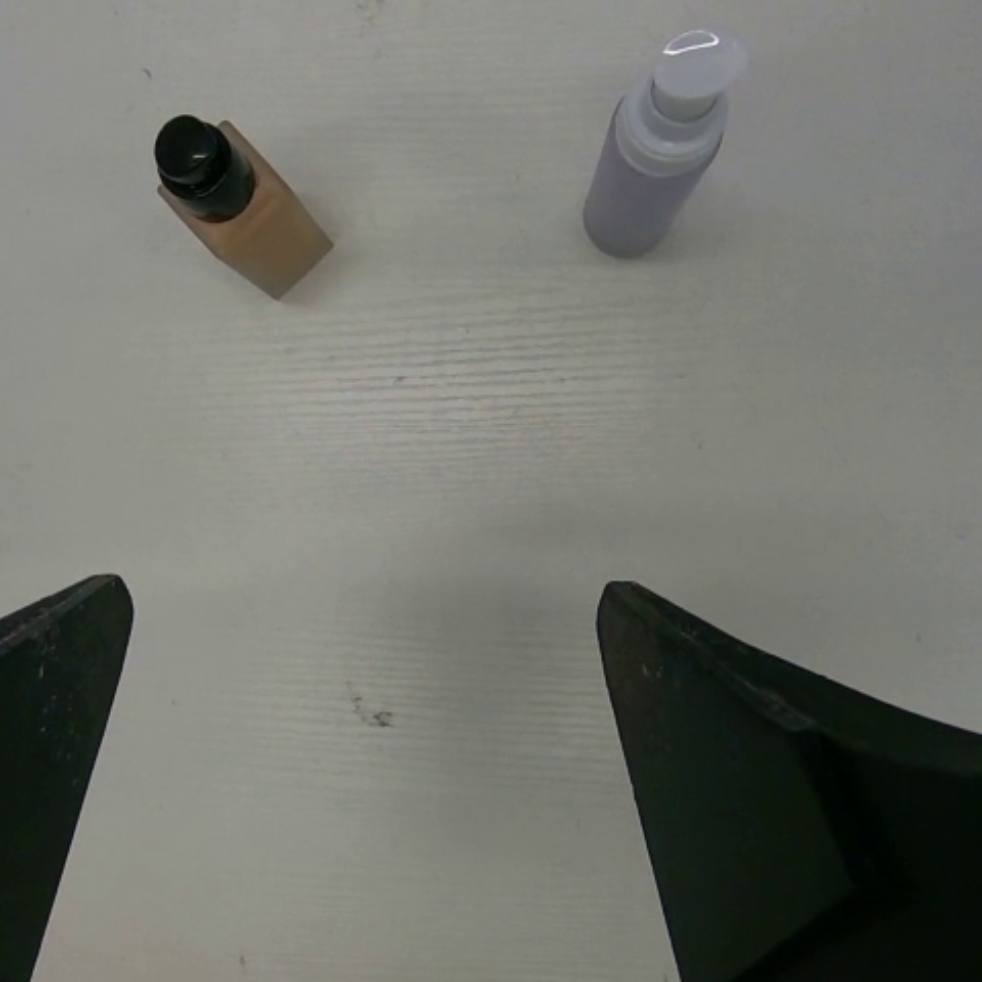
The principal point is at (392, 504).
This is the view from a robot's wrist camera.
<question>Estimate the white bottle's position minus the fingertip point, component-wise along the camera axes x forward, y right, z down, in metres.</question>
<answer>0.057, 0.074, -0.108</answer>
